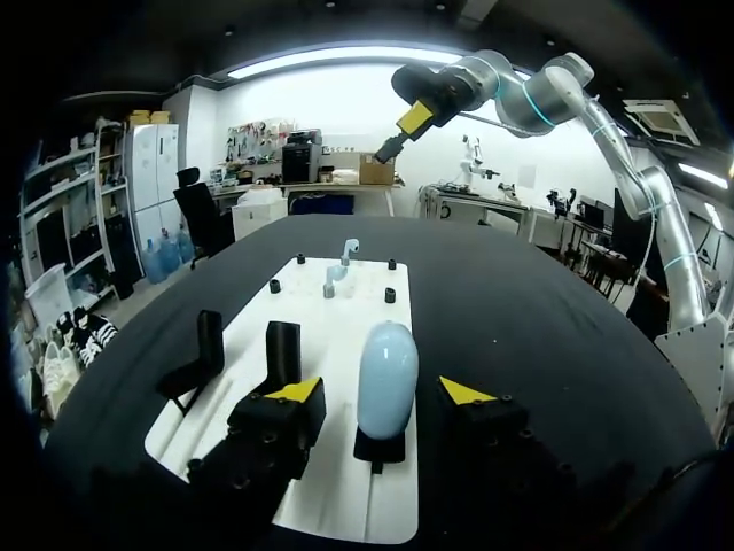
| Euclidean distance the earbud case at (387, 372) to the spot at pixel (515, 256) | 44.2 cm |
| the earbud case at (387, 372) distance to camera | 8.6 cm |
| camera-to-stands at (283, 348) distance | 12.4 cm |
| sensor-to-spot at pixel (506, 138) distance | 242.6 cm |
